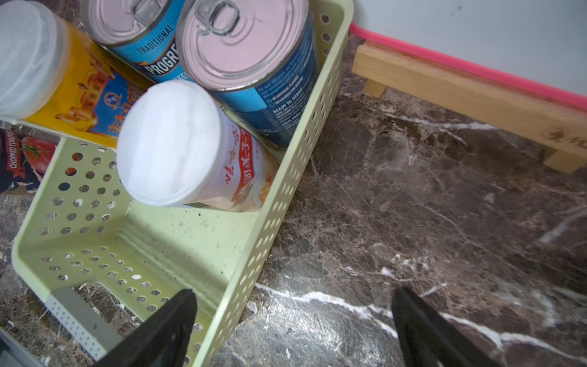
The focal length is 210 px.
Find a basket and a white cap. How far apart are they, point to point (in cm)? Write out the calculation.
Basket: at (90, 236), depth ~ 23.5 cm
White cap: at (172, 131), depth ~ 10.3 cm
Gap across the image ~ 18.8 cm
Depth gap = 23.5 - 10.3 = 13.2 cm
Straight-line distance = sqrt(gap across the image**2 + depth gap**2) = sqrt(18.8**2 + 13.2**2) = 23.0 cm
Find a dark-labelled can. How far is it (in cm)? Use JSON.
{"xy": [245, 42], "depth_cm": 12.1}
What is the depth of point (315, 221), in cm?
20.8
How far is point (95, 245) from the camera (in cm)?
23.7
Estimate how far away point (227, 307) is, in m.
0.137
